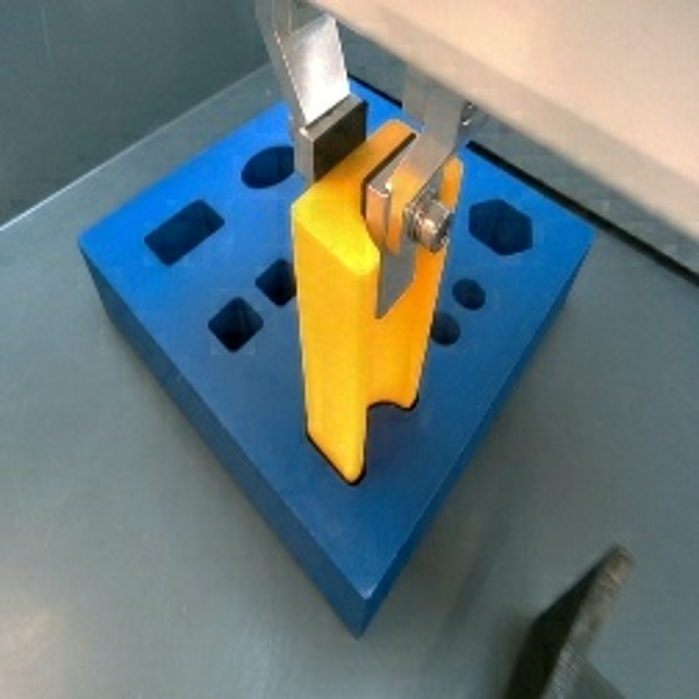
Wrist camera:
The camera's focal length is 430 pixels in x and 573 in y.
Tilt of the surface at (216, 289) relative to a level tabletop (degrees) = 1
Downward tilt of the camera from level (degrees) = 50
